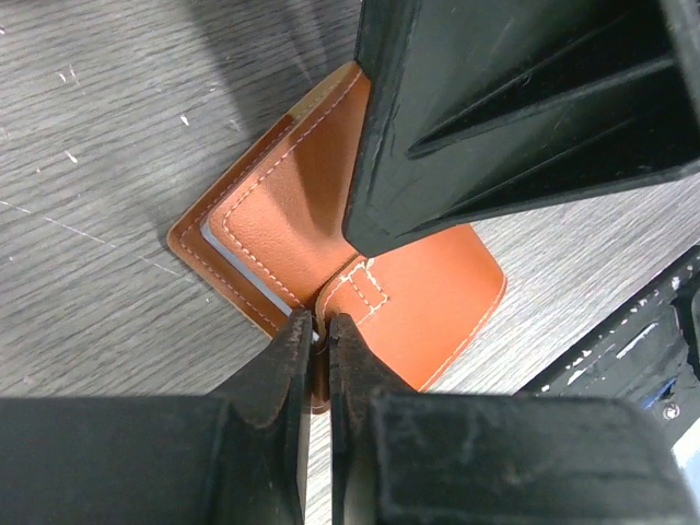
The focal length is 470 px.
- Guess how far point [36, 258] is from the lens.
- From the lens, point [36, 258] is about 0.130 metres away.
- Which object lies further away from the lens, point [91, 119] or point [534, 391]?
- Of point [91, 119] and point [534, 391], the one farther from the camera is point [534, 391].
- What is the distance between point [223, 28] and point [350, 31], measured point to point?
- Going straight from point [223, 28] to point [350, 31] covers 0.046 metres.
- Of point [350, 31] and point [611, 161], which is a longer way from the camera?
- Of point [350, 31] and point [611, 161], the more distant from the viewpoint is point [350, 31].
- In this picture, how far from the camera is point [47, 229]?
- Relative to the camera, point [47, 229] sits at a depth of 0.130 metres.
